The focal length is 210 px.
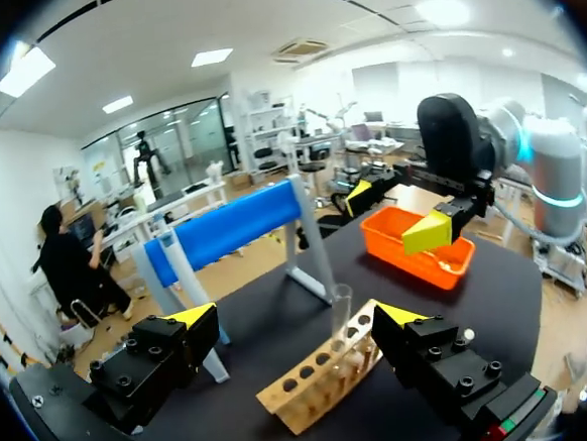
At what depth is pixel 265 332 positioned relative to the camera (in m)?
0.399

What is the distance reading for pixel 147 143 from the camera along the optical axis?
2.296 meters

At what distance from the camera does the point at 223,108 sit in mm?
5025

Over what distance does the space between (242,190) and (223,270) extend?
240.4cm

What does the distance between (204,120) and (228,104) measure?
78.7 cm

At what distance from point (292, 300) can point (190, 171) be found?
568.9 centimetres

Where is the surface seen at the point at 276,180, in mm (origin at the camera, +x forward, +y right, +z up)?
(4257, -333, 813)

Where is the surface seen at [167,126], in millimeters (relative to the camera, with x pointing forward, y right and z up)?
(4497, -3256, 2477)

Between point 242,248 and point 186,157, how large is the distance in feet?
13.719

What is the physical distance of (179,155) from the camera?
16.124 ft

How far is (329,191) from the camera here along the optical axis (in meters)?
3.181

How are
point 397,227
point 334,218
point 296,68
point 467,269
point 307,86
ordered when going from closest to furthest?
point 467,269 → point 397,227 → point 334,218 → point 296,68 → point 307,86

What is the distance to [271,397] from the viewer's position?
20.6 cm

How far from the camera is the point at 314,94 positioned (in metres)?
5.045

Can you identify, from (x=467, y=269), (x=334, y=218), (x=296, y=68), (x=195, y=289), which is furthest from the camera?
(x=296, y=68)

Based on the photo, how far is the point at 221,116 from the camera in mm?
5141

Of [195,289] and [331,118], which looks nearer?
[195,289]

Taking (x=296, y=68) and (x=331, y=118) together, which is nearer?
(x=331, y=118)

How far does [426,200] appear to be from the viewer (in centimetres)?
238.9

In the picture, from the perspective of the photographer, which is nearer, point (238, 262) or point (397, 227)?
point (397, 227)

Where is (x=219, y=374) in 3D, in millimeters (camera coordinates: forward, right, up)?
(295, -134, -276)

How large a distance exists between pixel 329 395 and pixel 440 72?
570.5 cm

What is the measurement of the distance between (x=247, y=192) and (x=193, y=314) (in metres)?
3.871
